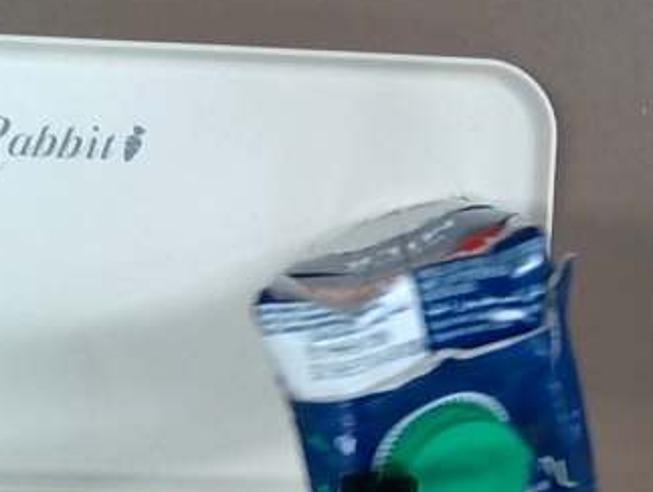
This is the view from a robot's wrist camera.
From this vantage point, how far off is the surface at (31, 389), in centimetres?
I'd estimate 38.2 centimetres.

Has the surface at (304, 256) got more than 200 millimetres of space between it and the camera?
yep

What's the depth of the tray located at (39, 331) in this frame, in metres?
Around 0.379 metres.

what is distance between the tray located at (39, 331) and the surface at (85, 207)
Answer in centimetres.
Estimated: 6.1 centimetres.

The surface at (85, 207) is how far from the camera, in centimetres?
Roughly 37.1 centimetres from the viewpoint.

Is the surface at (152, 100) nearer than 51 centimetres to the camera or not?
yep

